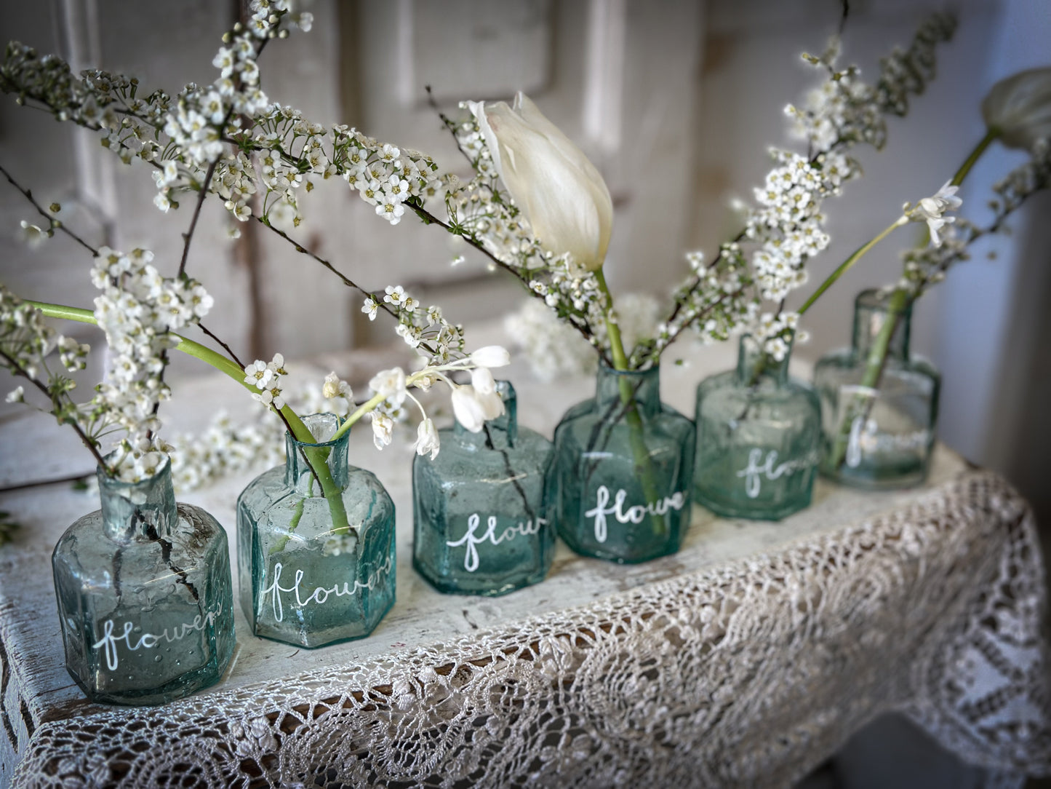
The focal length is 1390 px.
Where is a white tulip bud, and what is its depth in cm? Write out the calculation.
Pixel: (548, 180)
Endpoints: (495, 104), (604, 260)
Apparent size = √((604 - 495)² + (260 - 104)²) = 190 px
True size ≈ 5.6 cm
Depth = focal length · true size / apparent size = 1390 · 5.6 / 190 = 41.0 cm
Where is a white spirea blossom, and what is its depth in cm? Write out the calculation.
Pixel: (801, 193)
Endpoints: (659, 349), (937, 14)
Apparent size = √((937 - 659)² + (349 - 14)²) = 435 px
True size ≈ 14.3 cm
Depth = focal length · true size / apparent size = 1390 · 14.3 / 435 = 45.7 cm
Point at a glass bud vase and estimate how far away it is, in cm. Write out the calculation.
Pixel: (144, 595)
Endpoints: (140, 483), (148, 702)
Apparent size = √((148 - 140)² + (702 - 483)²) = 219 px
True size ≈ 6.2 cm
Depth = focal length · true size / apparent size = 1390 · 6.2 / 219 = 39.4 cm
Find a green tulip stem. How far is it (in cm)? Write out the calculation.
Pixel: (238, 373)
Endpoints: (26, 301), (348, 525)
Apparent size = √((348 - 26)² + (525 - 301)²) = 392 px
True size ≈ 11.4 cm
Depth = focal length · true size / apparent size = 1390 · 11.4 / 392 = 40.4 cm
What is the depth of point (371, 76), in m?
0.70
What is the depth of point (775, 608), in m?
0.47
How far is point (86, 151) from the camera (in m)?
0.62
